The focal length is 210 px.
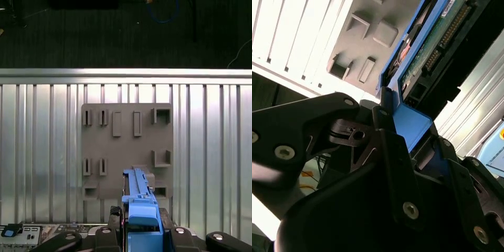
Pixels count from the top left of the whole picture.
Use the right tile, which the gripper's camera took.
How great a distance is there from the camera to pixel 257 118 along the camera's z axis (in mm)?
80

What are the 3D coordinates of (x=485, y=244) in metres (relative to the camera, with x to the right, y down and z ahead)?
(0.036, 0.040, 0.068)

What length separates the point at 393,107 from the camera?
138 millimetres

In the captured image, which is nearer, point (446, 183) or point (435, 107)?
point (446, 183)

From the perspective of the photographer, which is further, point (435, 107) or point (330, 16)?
point (330, 16)

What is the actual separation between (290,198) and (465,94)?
488 millimetres

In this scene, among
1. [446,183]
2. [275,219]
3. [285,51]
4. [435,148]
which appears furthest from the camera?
[285,51]

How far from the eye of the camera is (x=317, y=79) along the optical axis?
0.49 m

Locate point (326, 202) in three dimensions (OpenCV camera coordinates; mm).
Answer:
(-16, 24, 65)

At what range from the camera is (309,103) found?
0.326 ft

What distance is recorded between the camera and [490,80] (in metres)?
0.46

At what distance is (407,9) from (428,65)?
0.33 meters

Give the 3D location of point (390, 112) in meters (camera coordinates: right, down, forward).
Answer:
(0.007, -0.008, 0.124)

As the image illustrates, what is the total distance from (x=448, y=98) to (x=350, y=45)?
1.163 ft

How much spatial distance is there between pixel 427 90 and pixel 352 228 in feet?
0.30

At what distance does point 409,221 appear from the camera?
6.5cm

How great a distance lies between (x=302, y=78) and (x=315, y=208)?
473mm

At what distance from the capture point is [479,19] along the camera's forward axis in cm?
10.6

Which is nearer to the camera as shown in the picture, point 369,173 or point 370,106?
point 369,173

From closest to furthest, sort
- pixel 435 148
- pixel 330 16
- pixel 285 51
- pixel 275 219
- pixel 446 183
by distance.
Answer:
1. pixel 275 219
2. pixel 446 183
3. pixel 435 148
4. pixel 330 16
5. pixel 285 51

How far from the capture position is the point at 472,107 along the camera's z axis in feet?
1.65

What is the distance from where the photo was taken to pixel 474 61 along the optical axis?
0.379 ft

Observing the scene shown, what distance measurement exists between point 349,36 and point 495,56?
1.037 ft
